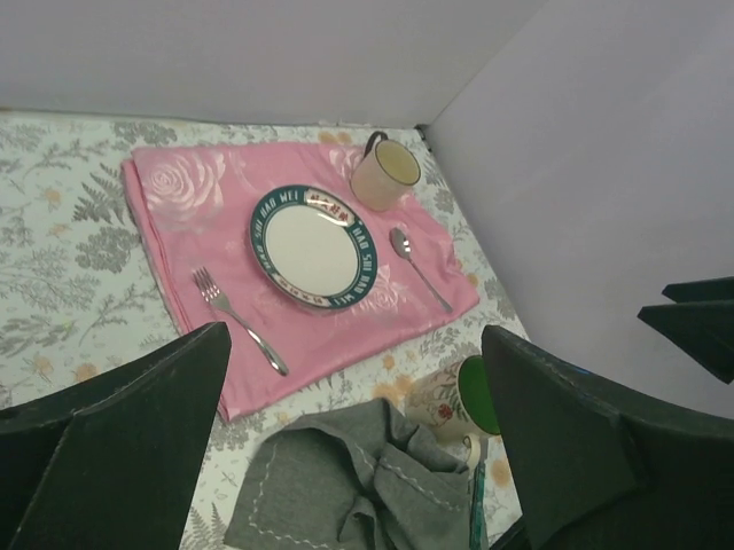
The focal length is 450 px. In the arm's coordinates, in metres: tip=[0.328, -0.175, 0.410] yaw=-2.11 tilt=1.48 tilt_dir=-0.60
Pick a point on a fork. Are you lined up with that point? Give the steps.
Fork: at (210, 291)
Where the gripper would land if lowered vertically: (140, 488)
Error right in the image ≈ 0.021 m
Error up in the image ≈ 0.219 m
Image right, in the arm's axes = (cos(yaw), sin(yaw)) = (cos(-2.11), sin(-2.11)) = (-0.513, -0.858)
Image up, in the arm's axes = (-sin(yaw), cos(yaw)) = (0.858, -0.513)
Move = error right * image right + error up * image up = 0.021 * (-0.513, -0.858) + 0.219 * (0.858, -0.513) = (0.177, -0.130) m
Target = tip + move = (0.328, -0.175) + (0.177, -0.130) = (0.505, -0.305) m
Length of the move = sqrt(0.177^2 + (-0.130)^2) = 0.220 m
Lined up (within 0.02 m)? 0.220 >= 0.02, so no
